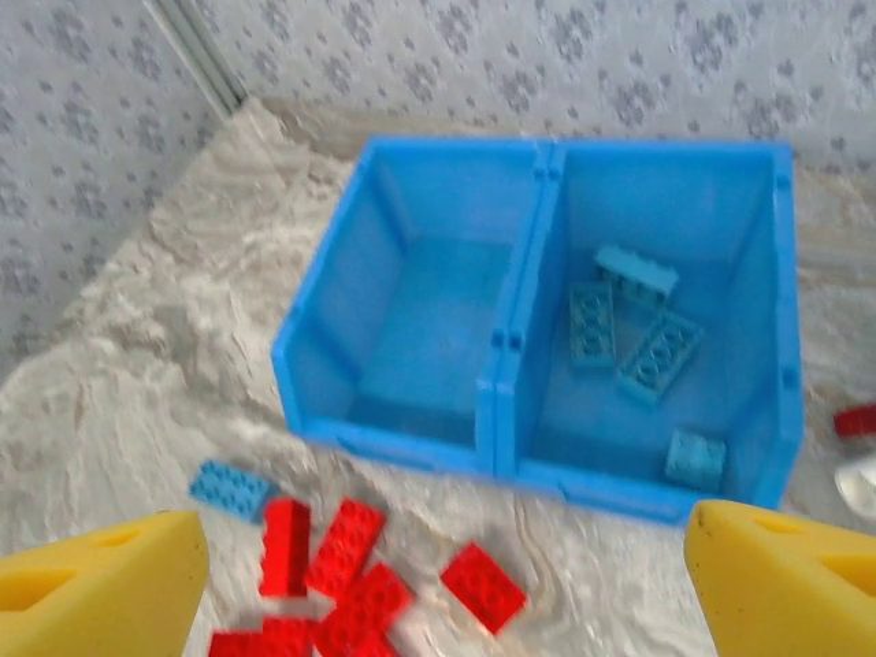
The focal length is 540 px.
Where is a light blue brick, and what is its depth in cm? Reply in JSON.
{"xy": [223, 486], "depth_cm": 41.1}
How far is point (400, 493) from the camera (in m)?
0.397
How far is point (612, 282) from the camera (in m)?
0.424
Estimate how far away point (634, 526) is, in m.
0.351
